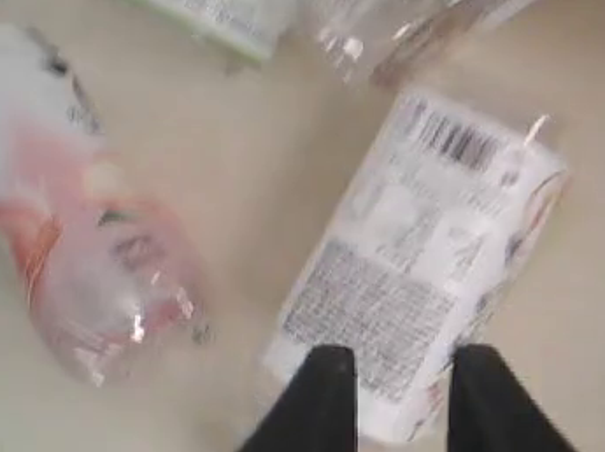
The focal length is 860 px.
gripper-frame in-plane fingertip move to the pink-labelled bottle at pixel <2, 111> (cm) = 15.7 to the left and 2.6 down
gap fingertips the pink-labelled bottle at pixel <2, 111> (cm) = 28.3
